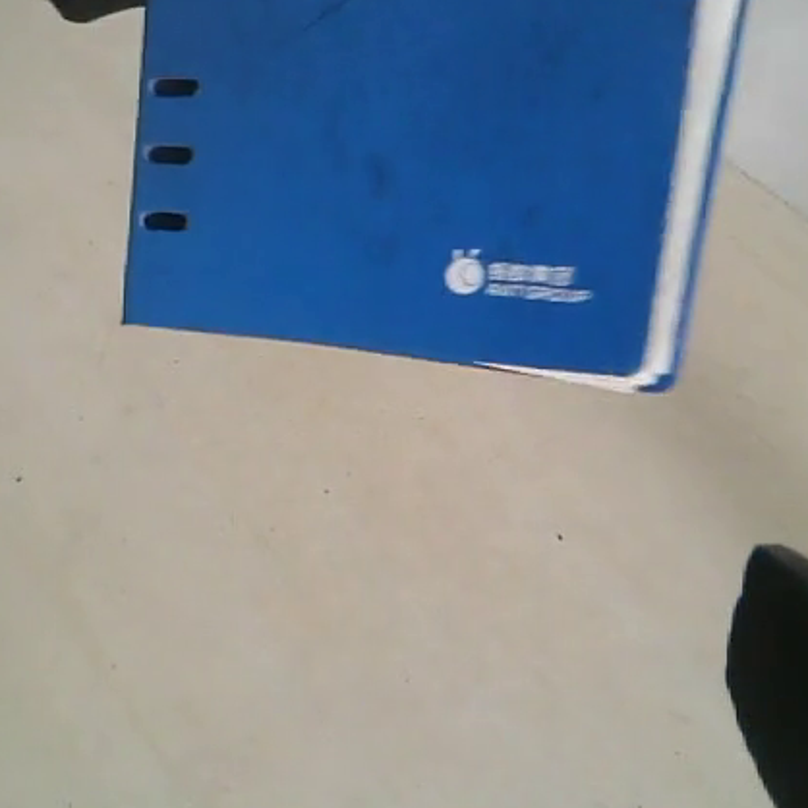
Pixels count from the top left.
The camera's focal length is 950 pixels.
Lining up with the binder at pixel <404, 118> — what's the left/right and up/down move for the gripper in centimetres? Right by 0.7 centimeters, up by 5.5 centimeters
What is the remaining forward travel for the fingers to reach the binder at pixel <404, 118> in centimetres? 4.2 centimeters
